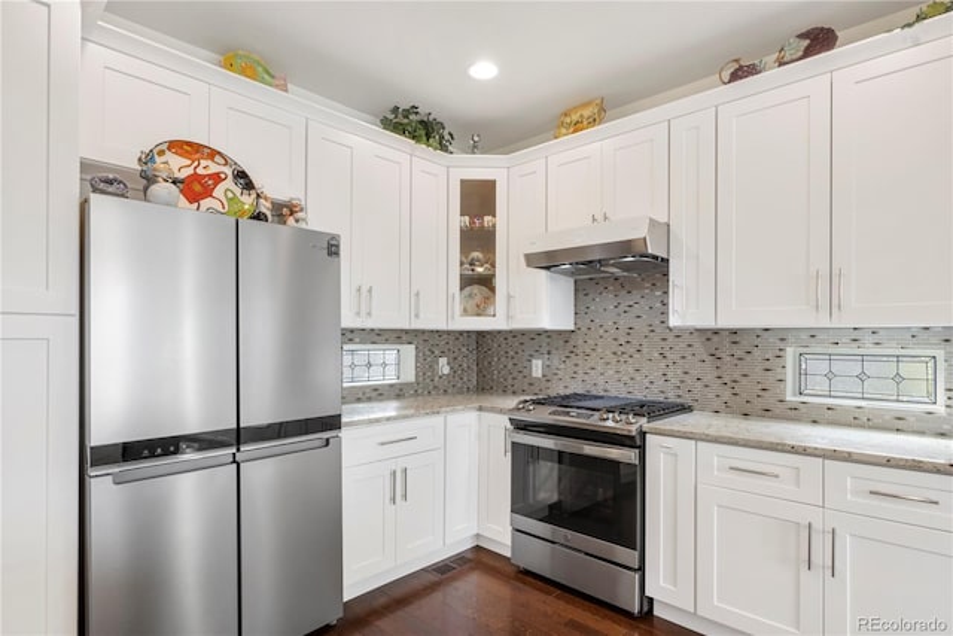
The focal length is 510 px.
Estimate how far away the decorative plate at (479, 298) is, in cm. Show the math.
Endpoints: (459, 300), (495, 300)
Real span ≈ 22.6 cm
Span in the image = 495 - 459 = 36 px
Depth = focal length × real span / span in the image = 510 × 22.6 / 36 = 320.2 cm
